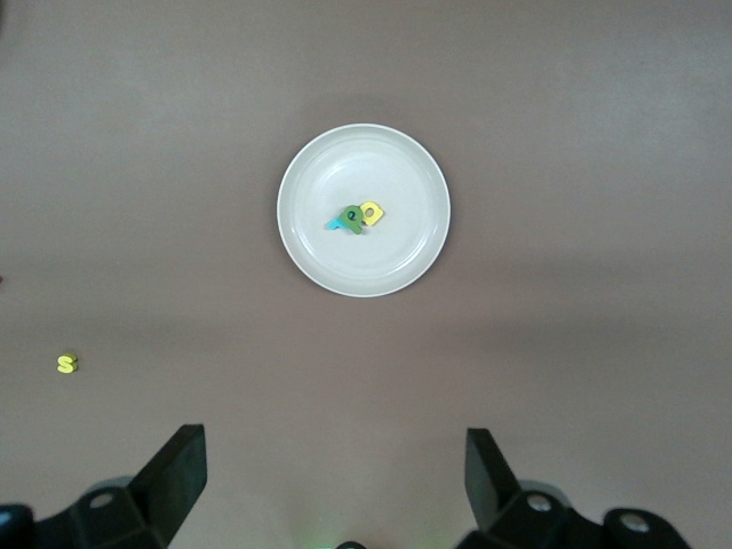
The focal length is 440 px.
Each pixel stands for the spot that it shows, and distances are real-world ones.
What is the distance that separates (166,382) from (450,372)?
38.0 cm

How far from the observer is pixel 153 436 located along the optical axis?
2.014 ft

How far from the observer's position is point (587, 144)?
1.669 feet

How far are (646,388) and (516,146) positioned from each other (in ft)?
1.201

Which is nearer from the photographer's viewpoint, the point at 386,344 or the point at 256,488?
the point at 386,344

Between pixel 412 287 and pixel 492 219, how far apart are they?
5.02 inches

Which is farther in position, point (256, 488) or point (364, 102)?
point (256, 488)

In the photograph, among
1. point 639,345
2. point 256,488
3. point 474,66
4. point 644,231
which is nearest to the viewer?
point 474,66

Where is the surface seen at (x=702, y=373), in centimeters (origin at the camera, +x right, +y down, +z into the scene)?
(43.9, 12.8, 57.6)

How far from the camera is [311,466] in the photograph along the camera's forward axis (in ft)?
2.039

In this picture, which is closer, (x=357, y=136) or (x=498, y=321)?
(x=357, y=136)

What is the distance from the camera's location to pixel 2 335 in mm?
579

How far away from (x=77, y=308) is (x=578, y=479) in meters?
0.718

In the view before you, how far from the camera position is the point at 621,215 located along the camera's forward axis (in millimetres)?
528

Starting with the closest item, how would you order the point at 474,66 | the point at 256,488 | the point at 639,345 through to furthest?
1. the point at 474,66
2. the point at 639,345
3. the point at 256,488

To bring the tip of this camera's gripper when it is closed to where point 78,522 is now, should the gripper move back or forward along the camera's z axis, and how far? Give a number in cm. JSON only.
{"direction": "back", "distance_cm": 6.5}

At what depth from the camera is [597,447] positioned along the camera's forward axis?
0.606 m

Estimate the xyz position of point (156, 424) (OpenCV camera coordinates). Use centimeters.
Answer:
(-29.5, 20.6, 60.9)

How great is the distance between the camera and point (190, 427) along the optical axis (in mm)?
146

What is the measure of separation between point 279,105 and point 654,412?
62.3 centimetres

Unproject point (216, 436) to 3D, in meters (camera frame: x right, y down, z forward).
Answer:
(-0.211, 0.223, 0.612)

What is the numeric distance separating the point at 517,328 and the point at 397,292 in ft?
0.530

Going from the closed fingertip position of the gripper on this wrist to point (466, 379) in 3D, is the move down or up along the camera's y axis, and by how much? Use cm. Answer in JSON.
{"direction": "down", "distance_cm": 7.6}

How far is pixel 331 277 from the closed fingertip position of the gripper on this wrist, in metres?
0.381

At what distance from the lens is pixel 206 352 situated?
1.905 feet

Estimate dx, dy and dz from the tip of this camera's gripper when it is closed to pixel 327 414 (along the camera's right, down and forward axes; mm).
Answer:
(-45, 128, 437)

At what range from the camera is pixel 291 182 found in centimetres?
50.8
